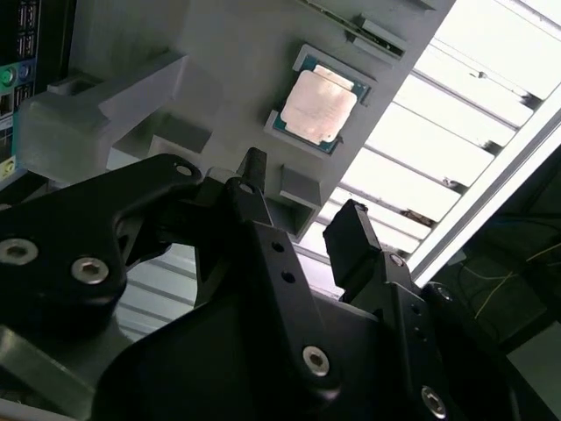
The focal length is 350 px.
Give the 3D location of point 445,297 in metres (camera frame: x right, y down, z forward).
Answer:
(0.052, 0.028, 0.109)

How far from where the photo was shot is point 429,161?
277 millimetres

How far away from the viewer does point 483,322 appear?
1.521 m

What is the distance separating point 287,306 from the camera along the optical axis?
0.229 feet

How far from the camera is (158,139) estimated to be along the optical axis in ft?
0.748

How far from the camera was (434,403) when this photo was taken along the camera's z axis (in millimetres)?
65

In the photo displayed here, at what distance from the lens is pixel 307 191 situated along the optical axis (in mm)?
260

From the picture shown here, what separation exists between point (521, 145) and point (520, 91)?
0.138 feet

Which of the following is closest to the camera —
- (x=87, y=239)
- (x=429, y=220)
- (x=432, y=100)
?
(x=87, y=239)

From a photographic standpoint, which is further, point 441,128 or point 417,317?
point 441,128

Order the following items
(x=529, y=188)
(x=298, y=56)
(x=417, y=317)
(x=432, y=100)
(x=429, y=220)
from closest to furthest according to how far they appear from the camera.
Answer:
(x=417, y=317), (x=298, y=56), (x=432, y=100), (x=429, y=220), (x=529, y=188)

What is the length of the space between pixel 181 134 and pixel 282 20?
0.102 meters

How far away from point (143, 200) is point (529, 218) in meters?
1.399

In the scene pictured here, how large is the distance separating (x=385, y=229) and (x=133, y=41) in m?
0.249

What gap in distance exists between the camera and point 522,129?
0.259 meters

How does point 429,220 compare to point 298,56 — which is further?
point 429,220

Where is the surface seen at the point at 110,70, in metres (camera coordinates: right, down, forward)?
(-0.119, -0.097, 0.243)

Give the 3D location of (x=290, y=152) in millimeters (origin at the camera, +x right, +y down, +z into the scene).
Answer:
(9, -44, 270)

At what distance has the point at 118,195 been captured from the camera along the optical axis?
0.084m

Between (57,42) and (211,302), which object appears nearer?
(211,302)

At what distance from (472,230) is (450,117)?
0.360 ft

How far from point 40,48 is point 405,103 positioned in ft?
0.827

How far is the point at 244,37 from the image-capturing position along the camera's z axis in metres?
0.228
